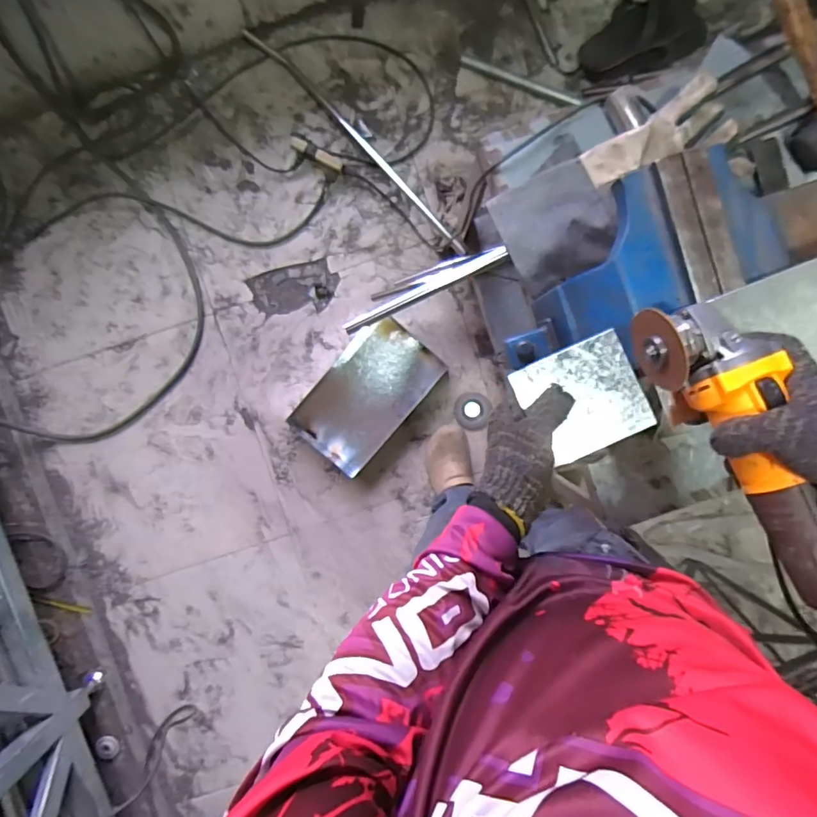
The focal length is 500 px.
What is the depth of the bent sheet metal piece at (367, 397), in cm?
125.6
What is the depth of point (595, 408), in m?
0.48
